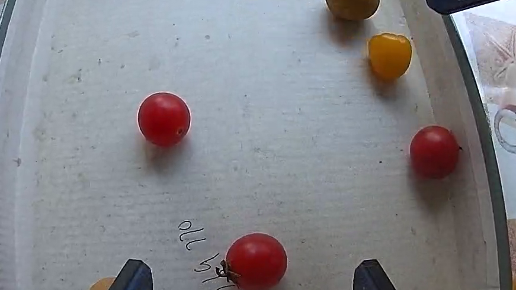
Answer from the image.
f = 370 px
Suppose the red cherry tomato at column 161, row 116 gets carried past the yellow tomato at column 388, row 50 to its far side. Would it go right or left across the image?
right
Suppose the picture is shown in a mirror. Does the yellow tomato at column 388, row 50 then appear on the left?
yes
Which of the red cherry tomato at column 161, row 116 or the yellow tomato at column 388, row 50 leaves more empty space between itself and the top of the image?
the red cherry tomato
